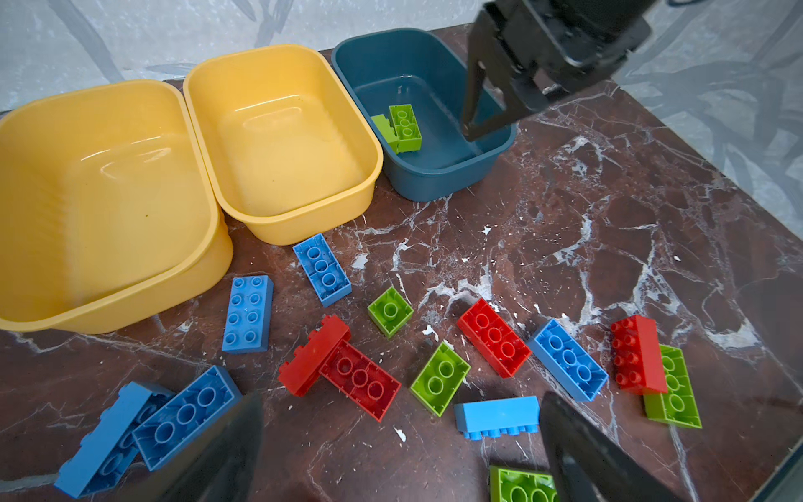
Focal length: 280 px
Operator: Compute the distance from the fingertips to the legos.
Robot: approximately 200 mm
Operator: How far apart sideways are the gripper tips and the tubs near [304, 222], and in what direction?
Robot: 89 mm left
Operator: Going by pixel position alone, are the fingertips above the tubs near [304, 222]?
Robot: no
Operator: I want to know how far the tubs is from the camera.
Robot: approximately 273 mm
